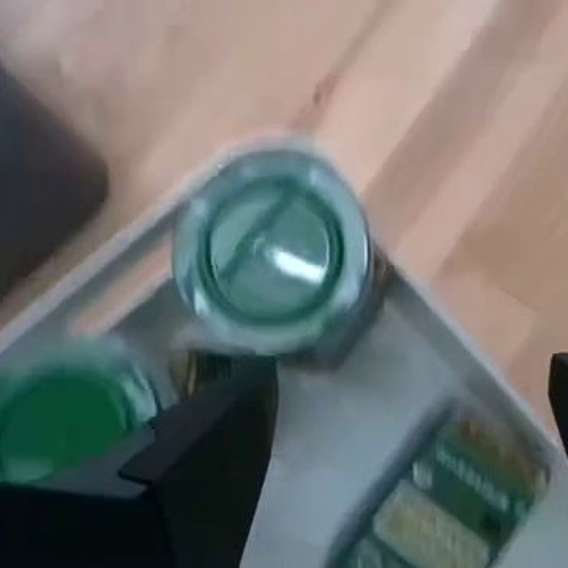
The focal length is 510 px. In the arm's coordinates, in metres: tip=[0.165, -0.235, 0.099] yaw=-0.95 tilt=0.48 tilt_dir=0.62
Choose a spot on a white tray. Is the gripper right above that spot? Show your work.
White tray: at (485, 387)
Where the gripper would land: (385, 368)
Offset right in the picture ≈ 0.042 m
Offset up in the picture ≈ -0.008 m
Picture right, in the arm's axes = (cos(yaw), sin(yaw)) = (cos(-0.95), sin(-0.95)) = (0.582, -0.813)
Picture up, in the arm's axes = (-sin(yaw), cos(yaw)) = (0.813, 0.582)
Move = offset right × picture right + offset up × picture up = 0.042 × (0.582, -0.813) + (-0.008) × (0.813, 0.582) = (0.018, -0.039) m
Target = tip + move = (0.165, -0.235) + (0.018, -0.039) = (0.183, -0.274) m
Distance to move = √(0.018² + (-0.039)²) = 0.043 m
Lined up (within 0.02 m)? 0.043 ≥ 0.02, so no
